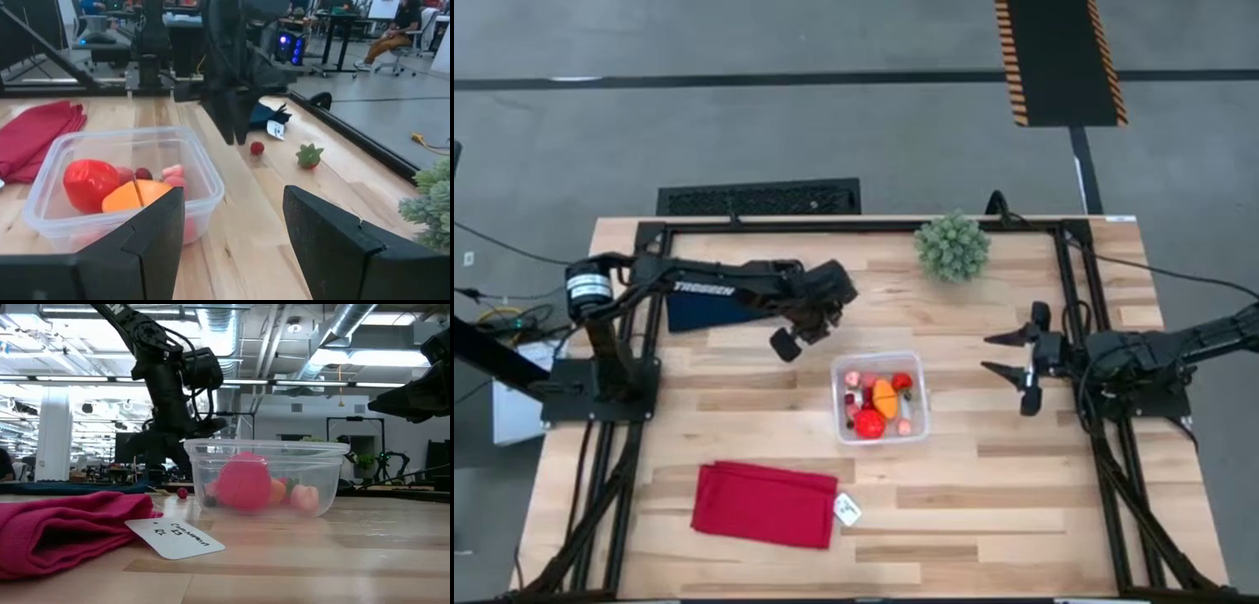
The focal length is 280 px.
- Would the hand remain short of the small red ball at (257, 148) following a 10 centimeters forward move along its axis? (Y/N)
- Y.
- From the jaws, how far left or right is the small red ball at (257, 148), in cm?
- Lining my fingers up with the small red ball at (257, 148) takes a sideways move of 6.9 centimeters right.
